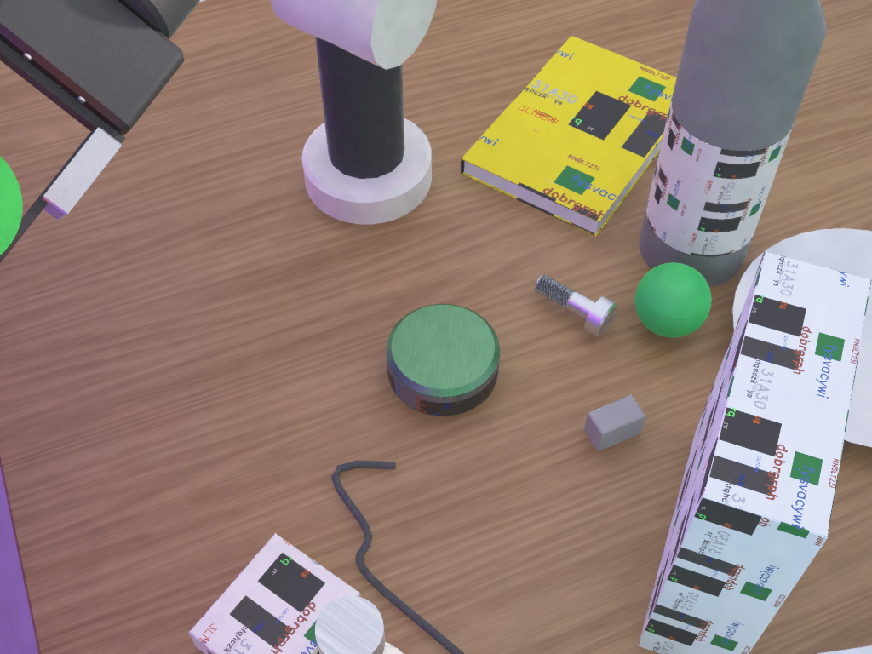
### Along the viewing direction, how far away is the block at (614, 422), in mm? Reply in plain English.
Around 767 mm.

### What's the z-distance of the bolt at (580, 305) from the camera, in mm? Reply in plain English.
836 mm.

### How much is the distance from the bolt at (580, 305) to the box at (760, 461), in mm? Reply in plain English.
Estimated: 312 mm.

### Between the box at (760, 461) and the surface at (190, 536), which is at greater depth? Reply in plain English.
My answer is the surface at (190, 536).

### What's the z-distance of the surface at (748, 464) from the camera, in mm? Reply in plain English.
Maybe 540 mm.

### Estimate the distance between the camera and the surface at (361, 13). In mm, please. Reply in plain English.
Maybe 740 mm.

